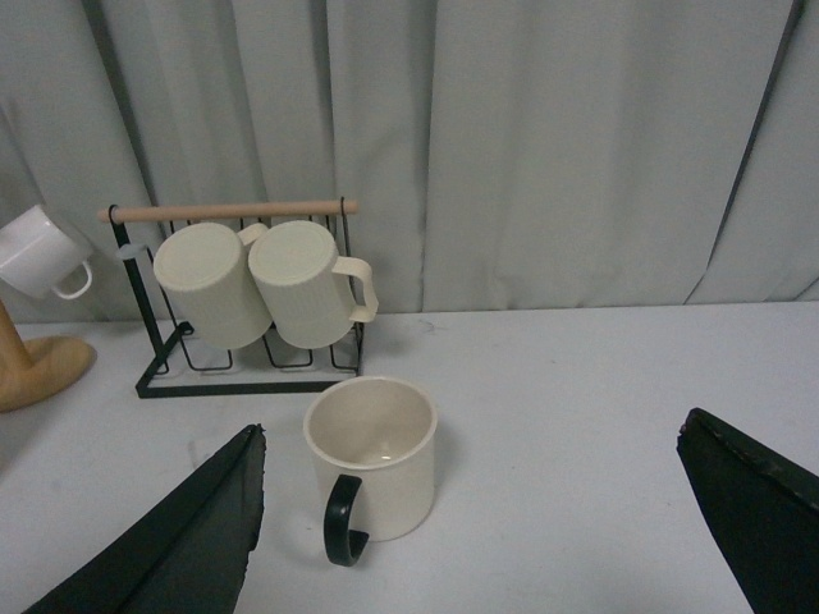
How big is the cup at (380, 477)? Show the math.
Physical size ≈ 12.1 cm
Edge pixels: (361, 376), (392, 538)
Size in the image = √((392 − 361)² + (538 − 376)²) = 165 px
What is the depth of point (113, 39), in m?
0.465
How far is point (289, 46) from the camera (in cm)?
44.2
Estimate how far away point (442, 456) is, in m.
0.440
